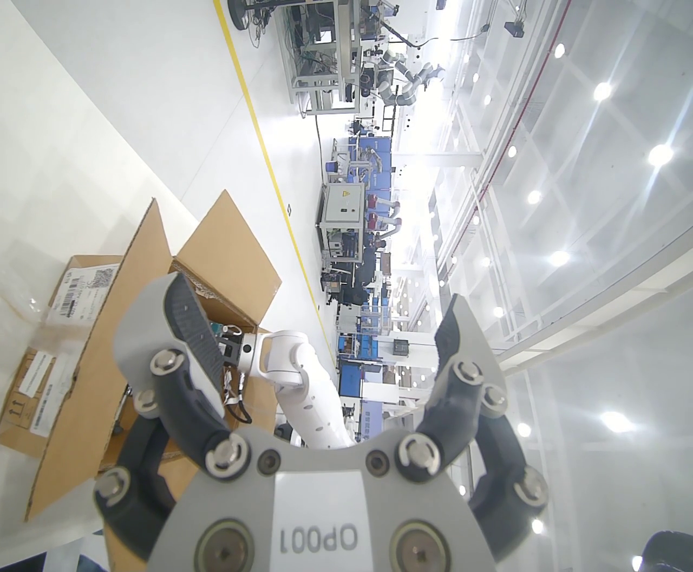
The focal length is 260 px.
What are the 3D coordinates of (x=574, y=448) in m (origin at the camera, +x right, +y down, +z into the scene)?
(3.248, 2.207, 3.157)

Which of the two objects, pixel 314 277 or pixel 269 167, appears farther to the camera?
pixel 314 277

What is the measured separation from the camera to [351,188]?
16.837 ft

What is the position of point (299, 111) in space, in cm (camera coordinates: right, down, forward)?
(-38.7, -222.6, 334.2)

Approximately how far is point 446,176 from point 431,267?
7.392 feet

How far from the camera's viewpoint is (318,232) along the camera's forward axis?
500.2 centimetres

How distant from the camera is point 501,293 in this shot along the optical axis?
485.1 centimetres

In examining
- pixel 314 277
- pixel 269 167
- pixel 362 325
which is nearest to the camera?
pixel 269 167

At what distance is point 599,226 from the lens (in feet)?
9.705

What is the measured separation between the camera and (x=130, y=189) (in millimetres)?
425

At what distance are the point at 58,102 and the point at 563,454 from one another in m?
5.383

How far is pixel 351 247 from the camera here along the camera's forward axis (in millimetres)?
5465

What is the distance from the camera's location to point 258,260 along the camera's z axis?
51.0cm

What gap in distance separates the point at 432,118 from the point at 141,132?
22.005 ft

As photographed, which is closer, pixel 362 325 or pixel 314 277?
pixel 314 277

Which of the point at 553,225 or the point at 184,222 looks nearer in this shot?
the point at 184,222

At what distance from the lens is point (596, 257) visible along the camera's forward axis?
3011 millimetres

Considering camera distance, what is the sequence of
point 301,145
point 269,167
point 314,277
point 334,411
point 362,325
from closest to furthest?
1. point 334,411
2. point 269,167
3. point 301,145
4. point 314,277
5. point 362,325

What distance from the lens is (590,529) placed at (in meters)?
2.669

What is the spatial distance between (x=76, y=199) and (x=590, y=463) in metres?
4.958

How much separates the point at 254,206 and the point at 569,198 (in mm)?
4198

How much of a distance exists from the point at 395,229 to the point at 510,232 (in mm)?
2173

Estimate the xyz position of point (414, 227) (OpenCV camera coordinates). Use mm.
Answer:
(2217, -1407, 6726)
